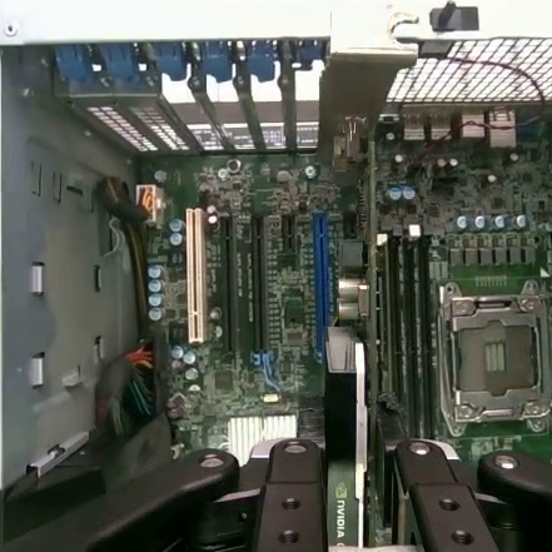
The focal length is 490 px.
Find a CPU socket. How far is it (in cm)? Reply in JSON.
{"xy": [495, 358], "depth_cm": 33.6}
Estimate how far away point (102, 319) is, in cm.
27.6
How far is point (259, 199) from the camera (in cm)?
33.6
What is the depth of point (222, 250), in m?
0.330
